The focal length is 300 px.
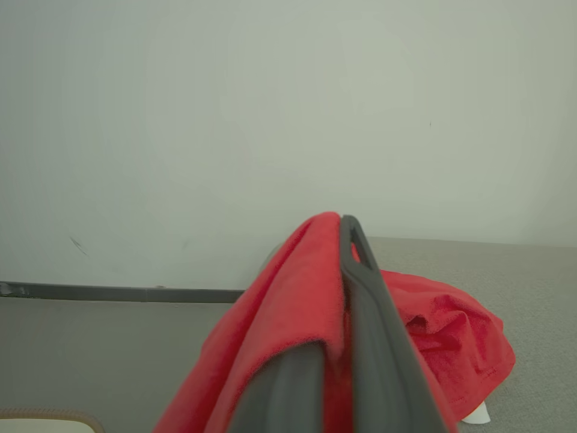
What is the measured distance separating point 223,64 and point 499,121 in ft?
2.352

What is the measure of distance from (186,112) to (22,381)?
70.1 cm

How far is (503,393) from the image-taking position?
296 mm

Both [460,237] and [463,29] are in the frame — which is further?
[460,237]

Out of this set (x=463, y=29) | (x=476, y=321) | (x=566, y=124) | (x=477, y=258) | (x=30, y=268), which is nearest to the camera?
(x=476, y=321)

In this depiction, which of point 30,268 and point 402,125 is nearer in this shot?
point 402,125

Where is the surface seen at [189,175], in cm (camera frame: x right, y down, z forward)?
(-25.2, -10.4, 80.4)

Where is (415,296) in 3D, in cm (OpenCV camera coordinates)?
(14.2, 8.9, 31.4)

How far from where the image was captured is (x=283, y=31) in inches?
26.92

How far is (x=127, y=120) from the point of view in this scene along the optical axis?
751mm

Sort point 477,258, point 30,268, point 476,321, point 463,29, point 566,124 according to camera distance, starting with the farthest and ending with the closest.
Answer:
1. point 30,268
2. point 566,124
3. point 463,29
4. point 477,258
5. point 476,321

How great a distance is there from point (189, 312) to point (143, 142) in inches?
19.40

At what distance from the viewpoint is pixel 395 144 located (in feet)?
2.542

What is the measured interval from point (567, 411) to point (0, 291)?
1295 millimetres

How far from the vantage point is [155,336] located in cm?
82.2

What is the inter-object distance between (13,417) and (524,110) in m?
1.253

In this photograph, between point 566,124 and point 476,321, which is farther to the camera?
point 566,124

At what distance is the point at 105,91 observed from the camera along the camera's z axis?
727mm

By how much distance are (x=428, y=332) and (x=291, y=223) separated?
1.952 feet

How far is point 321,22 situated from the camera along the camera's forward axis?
26.62 inches

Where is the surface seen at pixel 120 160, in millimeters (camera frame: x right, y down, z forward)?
(-409, -136, 784)

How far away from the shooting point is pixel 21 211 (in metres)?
0.821

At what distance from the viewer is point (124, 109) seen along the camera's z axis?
0.742 m
